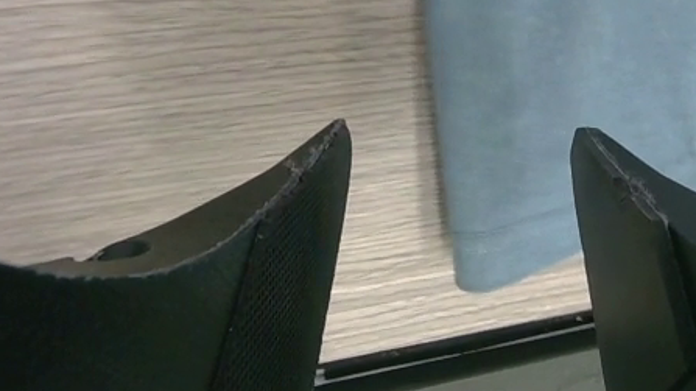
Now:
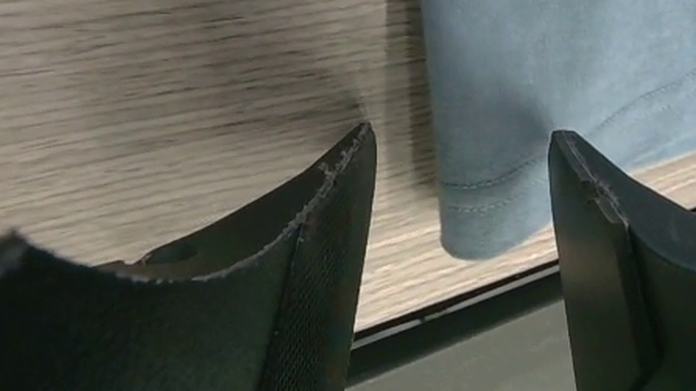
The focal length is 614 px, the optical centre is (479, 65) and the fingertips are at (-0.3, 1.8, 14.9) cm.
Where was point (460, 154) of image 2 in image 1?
[467, 206]
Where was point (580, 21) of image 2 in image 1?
[559, 116]
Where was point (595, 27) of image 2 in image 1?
[573, 123]
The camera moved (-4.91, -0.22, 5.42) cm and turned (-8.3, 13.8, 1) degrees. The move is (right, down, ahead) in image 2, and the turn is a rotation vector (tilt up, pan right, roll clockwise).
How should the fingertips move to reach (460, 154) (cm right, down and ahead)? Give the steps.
Same point in image 1: (467, 206)
Lens distortion: small
Corrected for the turn = (467, 206) rotated by (8.3, -13.8, -1) degrees = (319, 119)
Disparity in x = 319 − 460 = -141 px
Pixels from centre = 319 − 479 = -160 px
Depth = (focal length × move right − pixels from centre × move ahead) / disparity = (614 × (-4.91) − (-160) × 5.42) / (-141) = (-3014.74 − (-867.2)) / (-141) = -2147.54 / (-141) = 15.2 cm
Right of the camera = (x − centre x) × depth / focal length = (460 − 479) × 15.2 / 614 = -0.5 cm
Down from the camera = (y − centre y) × depth / focal length = (154 − 65) × 15.2 / 614 = 2.2 cm
Offset = (right, down, depth) − fingertips = (-0.5, 2.2, 15.2) − (-0.3, 1.8, 14.9) = (-0.2, 0.4, 0.3) cm
Between the fingers? yes
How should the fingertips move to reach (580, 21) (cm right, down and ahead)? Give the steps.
Same point in image 1: (559, 116)
Lens distortion: small
Corrected for the turn = (559, 116) rotated by (8.3, -13.8, -1) degrees = (410, 26)
Disparity in x = 410 − 580 = -170 px
Pixels from centre = 410 − 479 = -69 px
Depth = (focal length × move right − pixels from centre × move ahead) / disparity = (614 × (-4.91) − (-69) × 5.42) / (-170) = (-3014.74 − (-373.98)) / (-170) = -2640.76 / (-170) = 15.5 cm
Right of the camera = (x − centre x) × depth / focal length = (580 − 479) × 15.5 / 614 = 2.5 cm
Down from the camera = (y − centre y) × depth / focal length = (21 − 65) × 15.5 / 614 = -1.1 cm
Offset = (right, down, depth) − fingertips = (2.5, -1.1, 15.5) − (-0.3, 1.8, 14.9) = (2.8, -2.9, 0.6) cm
Between the fingers? no
